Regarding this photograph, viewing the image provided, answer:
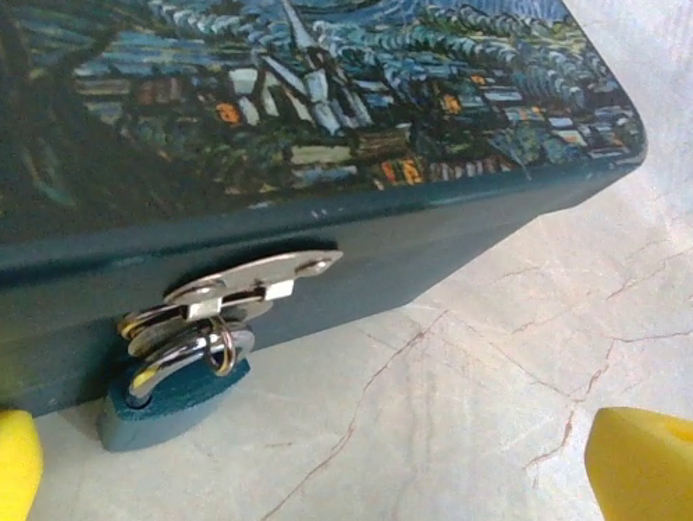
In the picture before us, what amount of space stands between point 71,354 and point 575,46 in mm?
103

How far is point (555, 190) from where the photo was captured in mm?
86

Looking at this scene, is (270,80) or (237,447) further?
(237,447)

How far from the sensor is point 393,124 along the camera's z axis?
72mm

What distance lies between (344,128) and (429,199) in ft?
0.046

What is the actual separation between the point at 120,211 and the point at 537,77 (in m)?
0.074

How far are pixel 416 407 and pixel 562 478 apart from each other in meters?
0.049

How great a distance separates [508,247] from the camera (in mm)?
191

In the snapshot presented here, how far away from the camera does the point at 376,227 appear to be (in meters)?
0.069

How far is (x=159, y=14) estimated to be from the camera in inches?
2.42

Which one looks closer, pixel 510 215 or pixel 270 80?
pixel 270 80

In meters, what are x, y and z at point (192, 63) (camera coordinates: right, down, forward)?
(-0.018, -0.023, 0.061)

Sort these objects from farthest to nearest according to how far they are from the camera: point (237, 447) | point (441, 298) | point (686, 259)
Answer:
point (686, 259)
point (441, 298)
point (237, 447)

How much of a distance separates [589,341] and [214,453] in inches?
5.19

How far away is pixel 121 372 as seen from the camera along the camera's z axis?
0.311 ft

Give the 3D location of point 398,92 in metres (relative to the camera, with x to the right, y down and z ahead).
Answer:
(0.007, -0.023, 0.075)

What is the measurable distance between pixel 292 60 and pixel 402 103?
0.016m

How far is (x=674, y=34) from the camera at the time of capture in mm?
375

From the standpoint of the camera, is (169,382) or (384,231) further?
(169,382)

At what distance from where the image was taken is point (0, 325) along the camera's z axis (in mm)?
51

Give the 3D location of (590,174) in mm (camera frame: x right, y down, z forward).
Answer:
(39, -14, 89)

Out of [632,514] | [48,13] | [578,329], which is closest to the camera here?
[48,13]

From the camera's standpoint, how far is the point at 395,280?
0.400 feet
